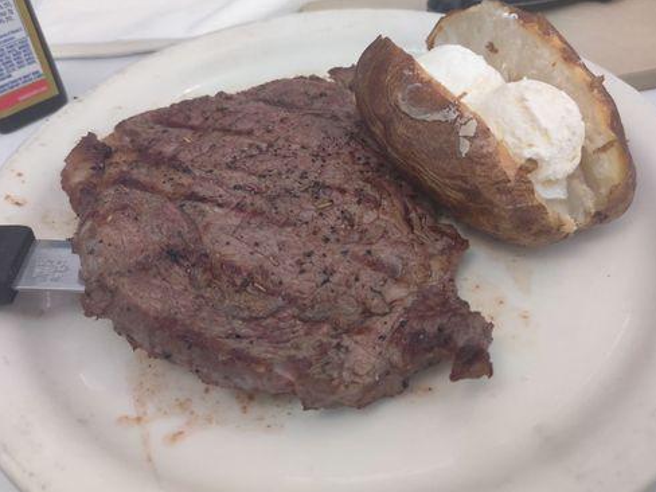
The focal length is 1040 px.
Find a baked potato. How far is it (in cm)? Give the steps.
Pixel: (476, 147)
Endpoints: (363, 53), (629, 203)
Size in pixels = √((629 - 363)² + (203 - 53)²) = 305 px
True size ≈ 11.8 cm
Distance = focal length · true size / size in pixels = 1040 · 11.8 / 305 = 40.2 cm
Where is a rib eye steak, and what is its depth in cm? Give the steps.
Pixel: (268, 246)
Endpoints: (66, 161), (489, 339)
Size in pixels = √((489 - 66)² + (339 - 161)²) = 459 px
True size ≈ 16.7 cm
Distance = focal length · true size / size in pixels = 1040 · 16.7 / 459 = 37.8 cm
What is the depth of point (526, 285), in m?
0.411
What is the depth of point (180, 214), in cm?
38.7
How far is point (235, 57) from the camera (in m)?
0.504
